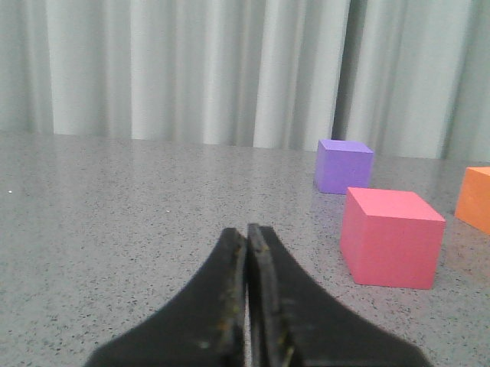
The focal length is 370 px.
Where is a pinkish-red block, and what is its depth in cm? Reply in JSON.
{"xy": [392, 229], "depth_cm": 28.3}
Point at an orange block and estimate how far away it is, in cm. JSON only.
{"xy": [473, 202], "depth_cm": 41.9}
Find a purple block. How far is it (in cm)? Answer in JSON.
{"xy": [344, 162], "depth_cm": 47.7}
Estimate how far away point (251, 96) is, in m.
0.710
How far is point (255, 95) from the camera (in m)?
0.704
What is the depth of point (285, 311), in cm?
7.0
